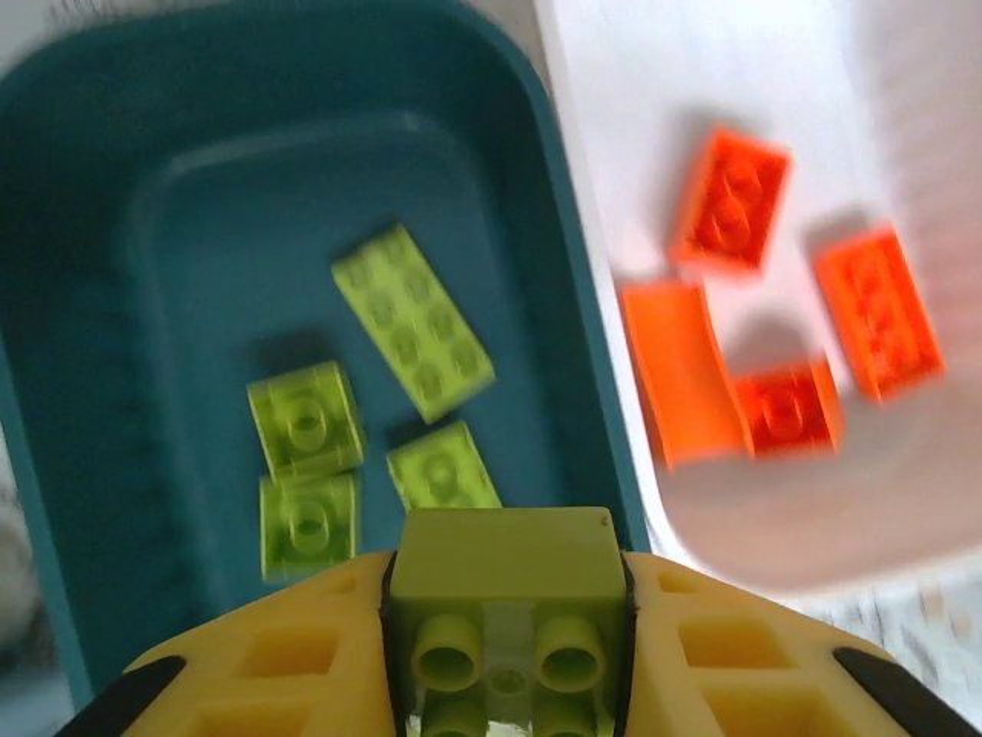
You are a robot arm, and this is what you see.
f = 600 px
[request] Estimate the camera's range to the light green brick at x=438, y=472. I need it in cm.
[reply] About 21.8 centimetres
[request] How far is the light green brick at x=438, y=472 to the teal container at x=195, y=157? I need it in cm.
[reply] About 14.4 centimetres
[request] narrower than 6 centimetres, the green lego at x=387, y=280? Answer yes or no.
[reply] Yes
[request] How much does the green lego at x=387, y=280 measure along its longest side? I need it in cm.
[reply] About 6.9 centimetres
